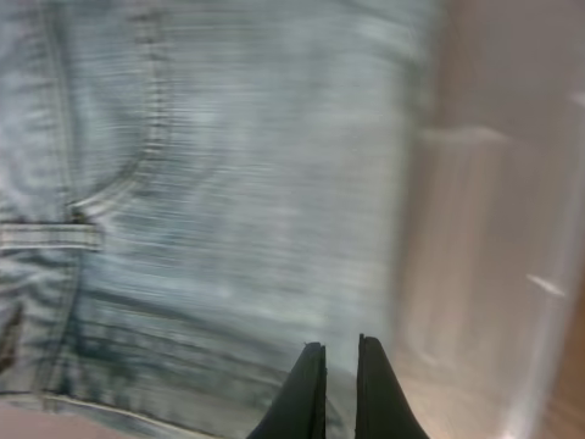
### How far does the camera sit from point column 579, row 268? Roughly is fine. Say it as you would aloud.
two hundred forty-one millimetres

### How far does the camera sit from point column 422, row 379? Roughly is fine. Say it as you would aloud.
two hundred forty-nine millimetres

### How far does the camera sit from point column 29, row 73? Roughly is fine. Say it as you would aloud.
two hundred nine millimetres

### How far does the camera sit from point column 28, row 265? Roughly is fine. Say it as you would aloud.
two hundred ten millimetres

